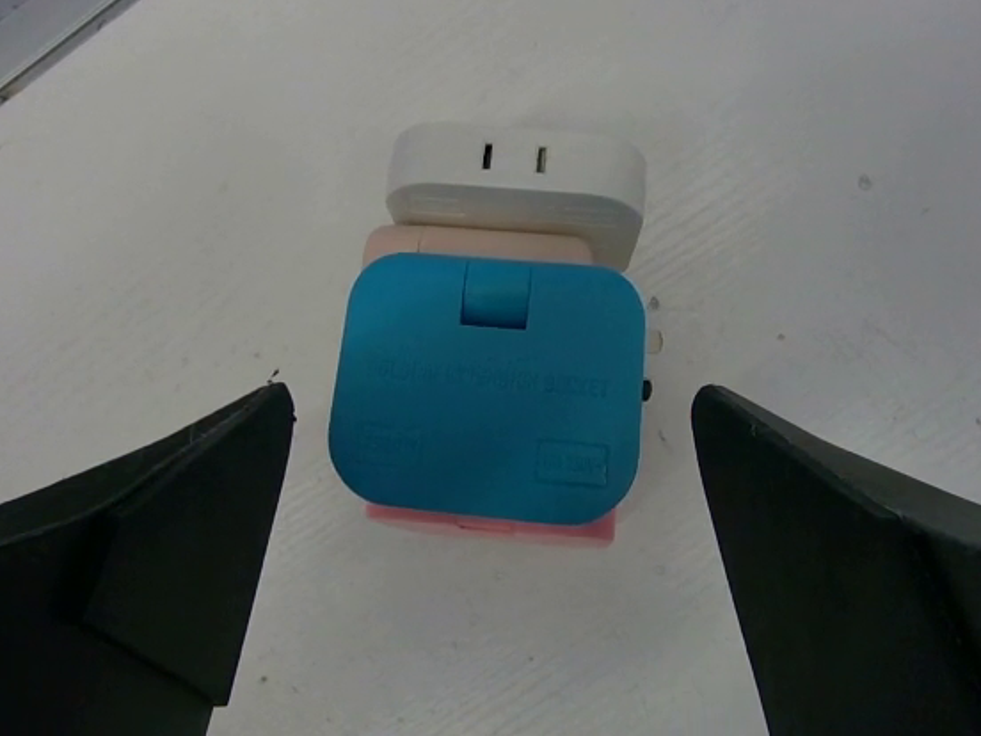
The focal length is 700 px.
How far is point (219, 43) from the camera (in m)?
0.241
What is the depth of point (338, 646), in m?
0.231
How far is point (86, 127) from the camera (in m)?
0.244
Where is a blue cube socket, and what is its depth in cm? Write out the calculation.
Position in the image: (489, 388)
Opposite edges: (336, 379), (641, 400)
Apparent size = √((641 − 336)² + (400 − 379)²) = 306 px
Physical size ≈ 6.4 cm
Distance from the camera = focal length × physical size ÷ apparent size = 700 × 6.4 ÷ 306 = 14.6 cm
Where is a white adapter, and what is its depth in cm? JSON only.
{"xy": [592, 189], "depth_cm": 16.2}
